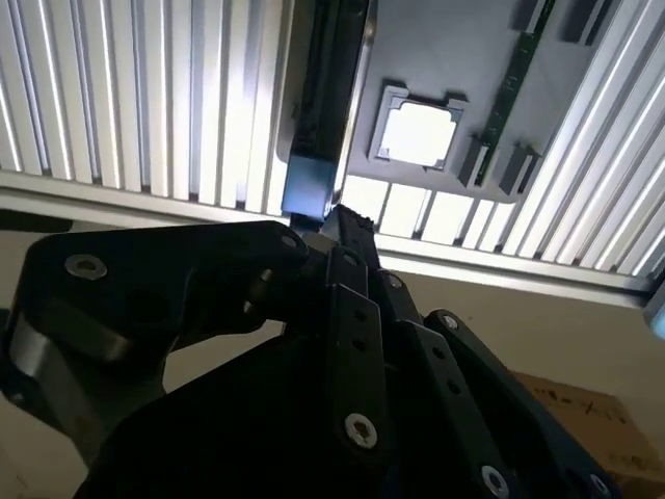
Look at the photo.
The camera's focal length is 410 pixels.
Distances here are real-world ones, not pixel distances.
Calculate the distance from the spot at pixel (267, 358) to the spot at pixel (106, 103). Round it.
About 31 centimetres.

Report the depth value at the spot at pixel (628, 132). Round it.
About 32 centimetres.

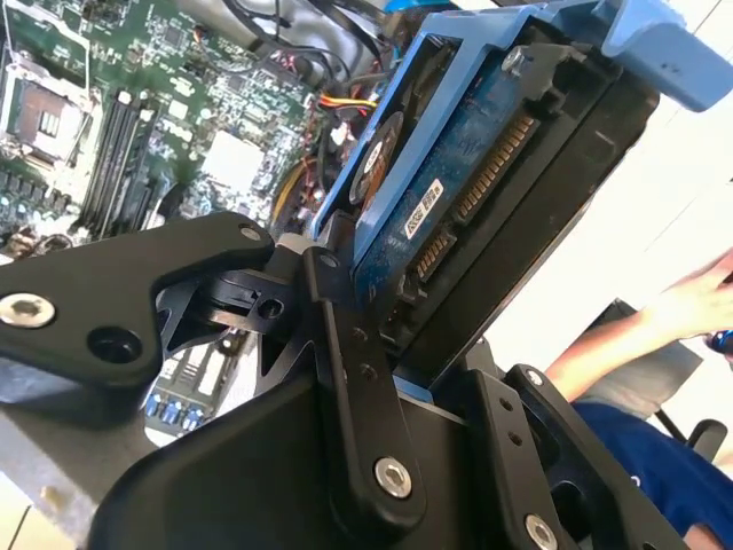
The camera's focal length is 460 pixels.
Calculate the distance from the spot at pixel (553, 186) to the spot at pixel (485, 464). Round it.
About 6 centimetres.

Report the depth value at the spot at pixel (553, 186). Round it.
About 9 centimetres.

